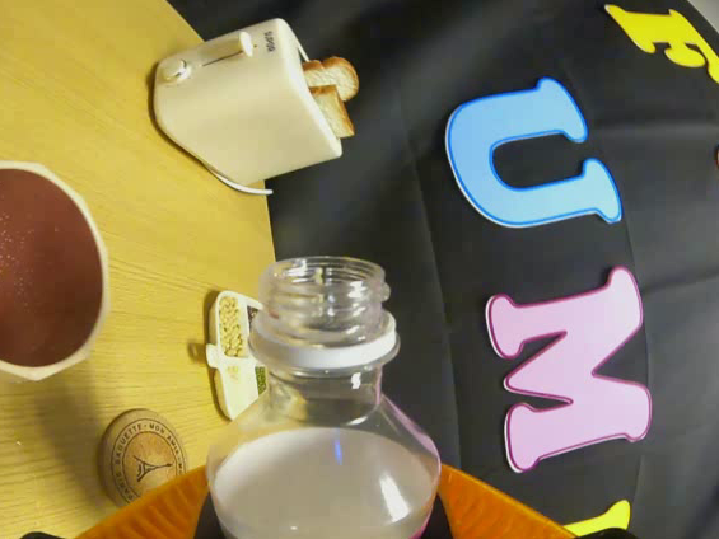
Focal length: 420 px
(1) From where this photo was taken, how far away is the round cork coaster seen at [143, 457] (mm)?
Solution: 224 mm
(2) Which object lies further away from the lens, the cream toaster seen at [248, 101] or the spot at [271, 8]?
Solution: the spot at [271, 8]
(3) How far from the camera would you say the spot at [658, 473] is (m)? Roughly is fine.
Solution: 0.54 m
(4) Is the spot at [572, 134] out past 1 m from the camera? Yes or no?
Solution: no
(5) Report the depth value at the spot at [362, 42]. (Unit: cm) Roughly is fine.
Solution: 75 cm
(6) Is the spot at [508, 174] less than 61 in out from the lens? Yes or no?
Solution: yes
